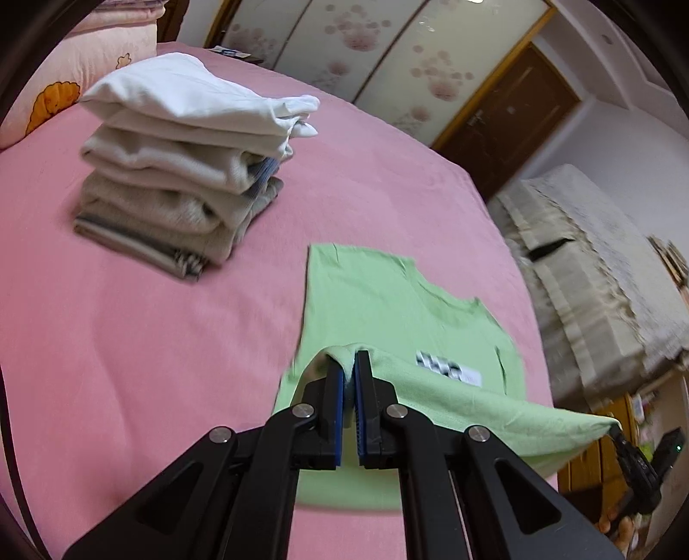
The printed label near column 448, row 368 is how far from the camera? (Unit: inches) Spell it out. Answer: Fifteen inches
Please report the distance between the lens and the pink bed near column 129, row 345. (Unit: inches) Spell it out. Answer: Eight inches
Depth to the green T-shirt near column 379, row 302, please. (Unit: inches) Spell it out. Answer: Fifteen inches
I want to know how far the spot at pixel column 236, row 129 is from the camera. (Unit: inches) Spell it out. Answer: Seven inches
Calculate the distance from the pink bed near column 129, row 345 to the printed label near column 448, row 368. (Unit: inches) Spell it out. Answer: Sixteen inches
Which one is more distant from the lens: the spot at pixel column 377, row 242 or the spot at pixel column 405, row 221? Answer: The spot at pixel column 405, row 221
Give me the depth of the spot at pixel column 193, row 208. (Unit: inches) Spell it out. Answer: Eight inches
